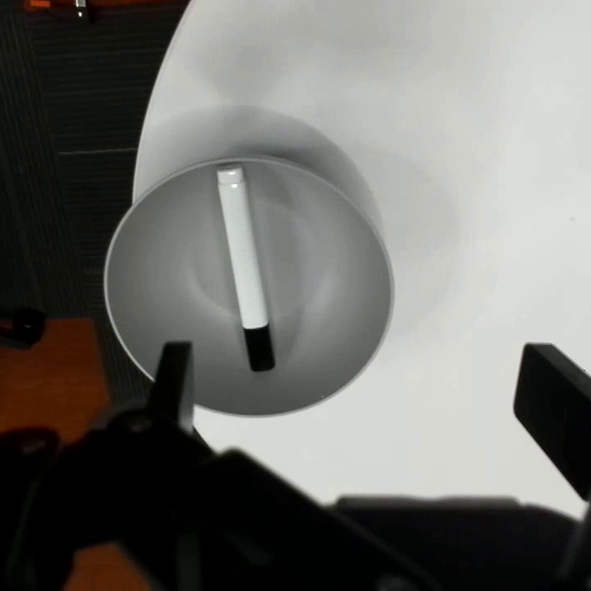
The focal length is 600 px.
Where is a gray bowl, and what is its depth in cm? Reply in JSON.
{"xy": [321, 251], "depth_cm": 41.0}
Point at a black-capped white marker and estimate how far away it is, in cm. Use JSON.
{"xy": [248, 314], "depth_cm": 40.5}
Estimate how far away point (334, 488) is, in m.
0.506
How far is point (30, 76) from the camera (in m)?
1.082
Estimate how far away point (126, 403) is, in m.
1.388
